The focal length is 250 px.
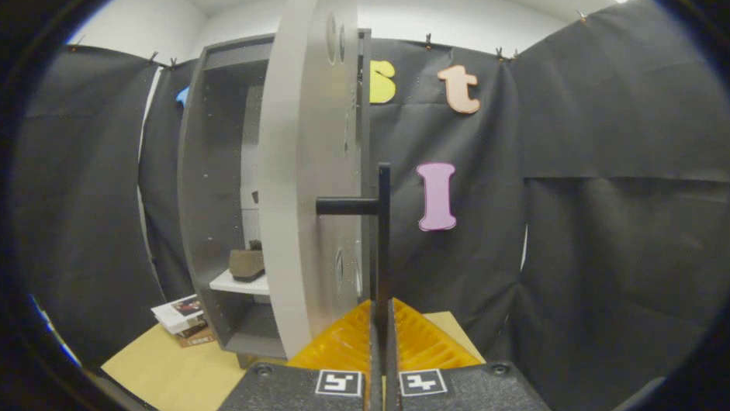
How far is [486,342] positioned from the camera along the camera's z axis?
98.6cm

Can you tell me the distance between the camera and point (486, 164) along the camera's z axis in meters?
0.942

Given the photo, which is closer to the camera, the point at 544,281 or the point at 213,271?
the point at 213,271

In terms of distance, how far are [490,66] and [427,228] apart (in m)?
0.934

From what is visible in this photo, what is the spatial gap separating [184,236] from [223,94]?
0.423 metres

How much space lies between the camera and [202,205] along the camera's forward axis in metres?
0.490

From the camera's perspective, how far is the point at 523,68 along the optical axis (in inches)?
31.01

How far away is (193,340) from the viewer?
1.804 feet

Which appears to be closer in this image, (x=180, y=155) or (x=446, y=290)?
(x=180, y=155)

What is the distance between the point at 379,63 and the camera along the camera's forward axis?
921mm

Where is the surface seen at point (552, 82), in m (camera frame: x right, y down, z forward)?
(0.739, -0.564, 0.650)

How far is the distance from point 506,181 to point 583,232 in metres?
0.421

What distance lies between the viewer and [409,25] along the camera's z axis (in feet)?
3.006

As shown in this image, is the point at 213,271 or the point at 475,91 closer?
the point at 213,271

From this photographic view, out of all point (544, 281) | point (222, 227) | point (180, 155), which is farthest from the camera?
point (544, 281)

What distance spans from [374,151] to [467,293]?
81.3 centimetres

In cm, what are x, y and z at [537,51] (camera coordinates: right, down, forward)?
(73.7, -77.2, 66.3)

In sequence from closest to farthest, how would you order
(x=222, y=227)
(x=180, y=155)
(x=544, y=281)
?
1. (x=180, y=155)
2. (x=222, y=227)
3. (x=544, y=281)

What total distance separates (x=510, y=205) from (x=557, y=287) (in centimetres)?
46.0

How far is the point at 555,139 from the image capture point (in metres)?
0.718

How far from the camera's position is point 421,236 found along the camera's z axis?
38.75 inches

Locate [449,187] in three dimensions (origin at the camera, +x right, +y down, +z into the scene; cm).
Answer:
(33.7, -8.3, 95.7)

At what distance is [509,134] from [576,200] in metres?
0.440
